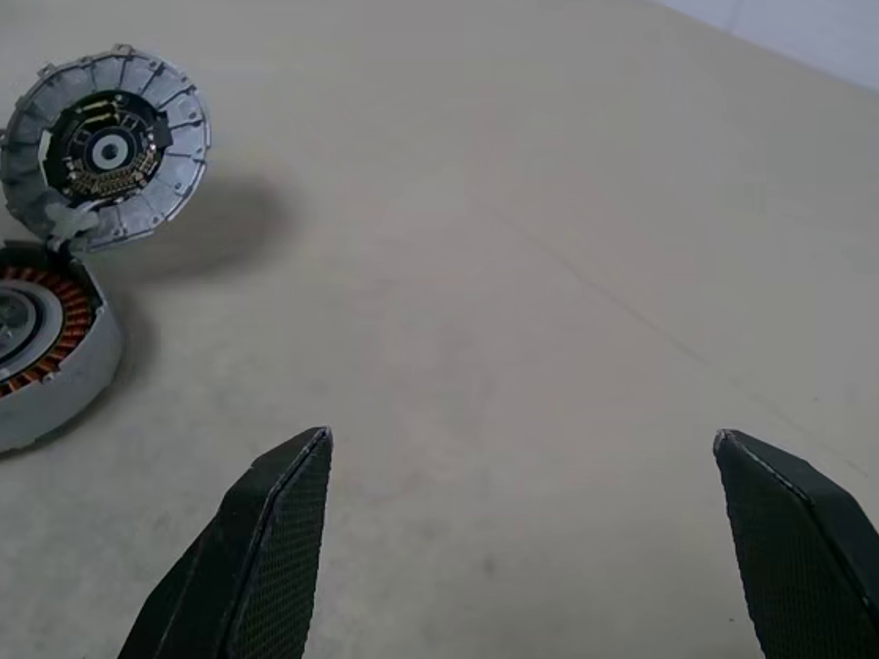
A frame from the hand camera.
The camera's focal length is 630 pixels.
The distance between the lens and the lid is 21.4cm.
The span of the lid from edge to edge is 7.1cm.
